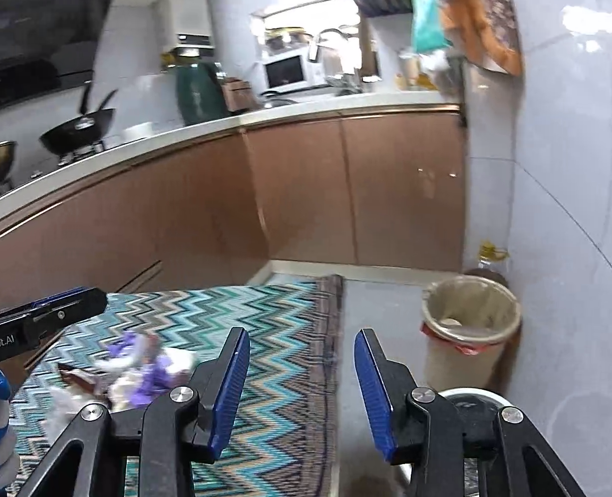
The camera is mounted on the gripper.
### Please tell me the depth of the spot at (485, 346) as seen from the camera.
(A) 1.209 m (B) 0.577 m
(B) 0.577 m

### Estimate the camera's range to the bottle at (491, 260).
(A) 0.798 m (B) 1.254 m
(A) 0.798 m

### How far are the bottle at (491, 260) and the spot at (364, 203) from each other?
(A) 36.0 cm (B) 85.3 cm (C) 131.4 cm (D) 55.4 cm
(D) 55.4 cm

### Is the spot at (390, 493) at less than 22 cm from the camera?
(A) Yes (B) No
(B) No

